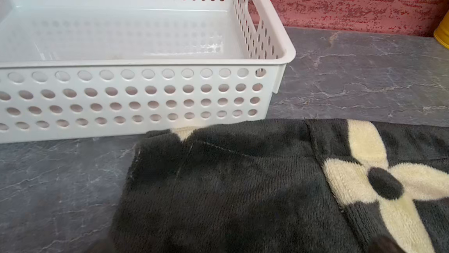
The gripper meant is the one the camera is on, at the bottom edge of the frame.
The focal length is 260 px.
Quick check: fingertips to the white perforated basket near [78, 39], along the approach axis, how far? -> Roughly 0.267 m.
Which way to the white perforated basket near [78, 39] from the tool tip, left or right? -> Left.
